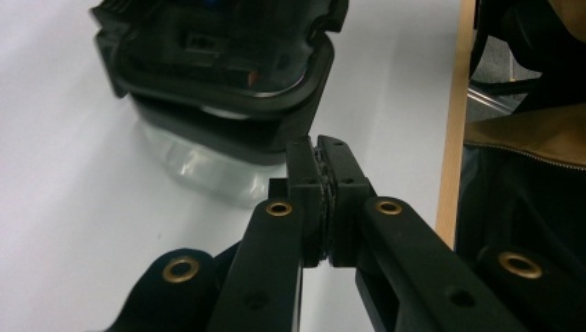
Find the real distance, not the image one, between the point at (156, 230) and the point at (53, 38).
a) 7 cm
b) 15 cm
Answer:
b)
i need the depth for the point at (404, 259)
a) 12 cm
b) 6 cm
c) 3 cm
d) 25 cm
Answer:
b)
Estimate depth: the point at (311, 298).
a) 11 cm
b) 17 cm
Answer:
b)
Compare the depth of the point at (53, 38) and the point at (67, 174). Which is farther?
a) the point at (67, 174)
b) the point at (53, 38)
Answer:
b)
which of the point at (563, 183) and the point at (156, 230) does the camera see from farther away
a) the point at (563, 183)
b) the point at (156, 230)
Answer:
a)
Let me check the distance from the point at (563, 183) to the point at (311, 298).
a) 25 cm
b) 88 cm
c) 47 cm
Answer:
a)
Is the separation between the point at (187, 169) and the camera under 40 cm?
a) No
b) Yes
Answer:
b)
